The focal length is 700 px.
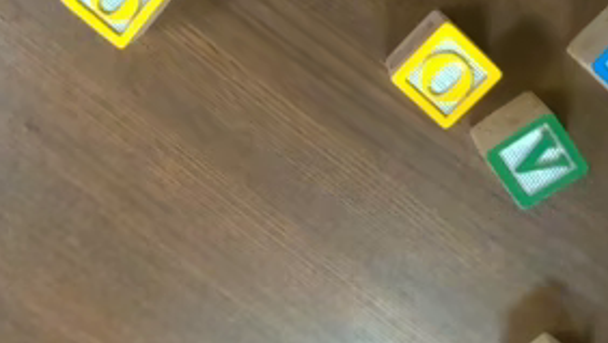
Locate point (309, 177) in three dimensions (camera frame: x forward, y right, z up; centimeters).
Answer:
(31.3, 0.2, -0.3)

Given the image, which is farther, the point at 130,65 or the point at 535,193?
the point at 130,65

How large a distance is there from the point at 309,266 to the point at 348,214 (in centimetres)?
3.2

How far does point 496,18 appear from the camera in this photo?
0.282 metres

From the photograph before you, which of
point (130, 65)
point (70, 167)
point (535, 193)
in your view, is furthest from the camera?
point (70, 167)

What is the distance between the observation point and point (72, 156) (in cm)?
31.6

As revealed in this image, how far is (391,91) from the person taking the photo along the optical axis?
0.296 metres

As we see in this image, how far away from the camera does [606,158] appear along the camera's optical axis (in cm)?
30.2

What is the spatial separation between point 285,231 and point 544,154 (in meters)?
0.119

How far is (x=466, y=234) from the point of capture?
1.045 feet

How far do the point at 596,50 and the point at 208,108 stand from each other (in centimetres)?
15.8

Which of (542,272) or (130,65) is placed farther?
(542,272)

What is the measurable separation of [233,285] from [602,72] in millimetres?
186

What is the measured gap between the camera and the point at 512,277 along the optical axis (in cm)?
32.5

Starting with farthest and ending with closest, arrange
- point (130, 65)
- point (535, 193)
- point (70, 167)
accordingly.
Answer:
point (70, 167)
point (130, 65)
point (535, 193)

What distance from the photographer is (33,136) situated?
12.36 inches

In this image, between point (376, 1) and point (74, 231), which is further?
point (74, 231)

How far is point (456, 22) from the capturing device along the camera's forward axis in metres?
0.284

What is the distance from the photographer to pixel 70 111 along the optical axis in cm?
30.8

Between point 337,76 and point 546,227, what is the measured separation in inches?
4.54

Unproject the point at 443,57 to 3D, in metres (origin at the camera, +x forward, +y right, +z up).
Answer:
(0.259, 0.051, 0.043)

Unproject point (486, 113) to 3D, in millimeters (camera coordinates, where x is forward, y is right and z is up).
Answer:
(296, 77, 25)

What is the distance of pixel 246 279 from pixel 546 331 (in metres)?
0.142
